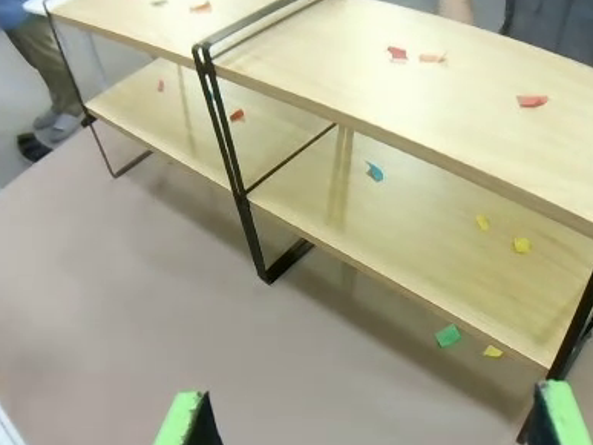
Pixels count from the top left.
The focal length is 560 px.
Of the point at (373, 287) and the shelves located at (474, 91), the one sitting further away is the point at (373, 287).
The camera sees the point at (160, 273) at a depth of 80 centimeters.
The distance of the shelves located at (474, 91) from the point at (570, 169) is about 12 centimeters.
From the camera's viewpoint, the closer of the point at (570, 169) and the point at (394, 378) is the point at (570, 169).
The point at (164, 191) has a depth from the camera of 93 centimeters.
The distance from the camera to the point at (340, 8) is 58 centimeters.
